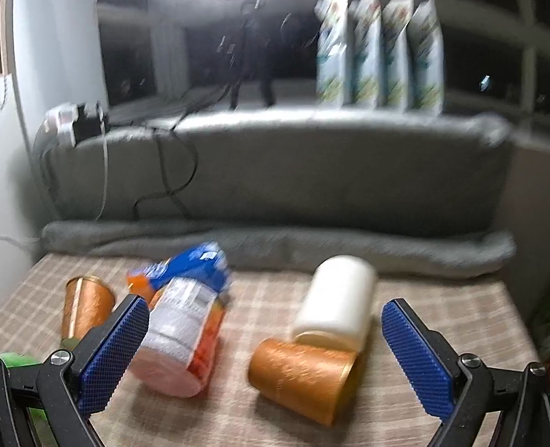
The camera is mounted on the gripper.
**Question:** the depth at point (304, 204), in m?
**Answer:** 0.388 metres

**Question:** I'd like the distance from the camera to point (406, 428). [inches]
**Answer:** 6.9 inches

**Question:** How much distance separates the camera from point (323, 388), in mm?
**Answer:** 174 millimetres

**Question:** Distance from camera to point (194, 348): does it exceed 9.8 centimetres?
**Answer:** yes

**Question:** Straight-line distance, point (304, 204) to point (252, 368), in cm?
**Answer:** 23.6 centimetres

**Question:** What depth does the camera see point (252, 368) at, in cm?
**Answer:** 21.0 centimetres

